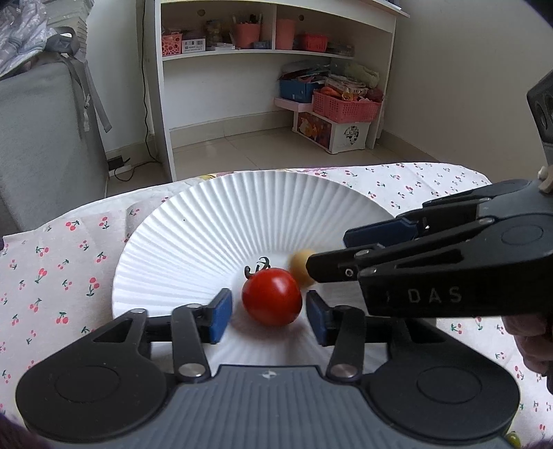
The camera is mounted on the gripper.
Prompt: Tell which is farther away: pixel <183, 43> or the cherry-print cloth at <52, 263>.
Response: pixel <183, 43>

Prompt: Pixel <322, 138> vs pixel <269, 41>, which is nearer the lens?
Response: pixel <269, 41>

Prompt: What's the front-to-back distance from pixel <338, 357> to pixel <251, 246>, relative to the camera?
Response: roughly 0.144 m

Prompt: Is pixel <424, 88> nearer the camera than pixel <247, 68>, or is it the reverse?
Response: pixel <424, 88>

Prompt: Estimate how far pixel <322, 138> lies from the cherry-print cloth at <52, 263> in the physical scene.
Response: roughly 1.169 m

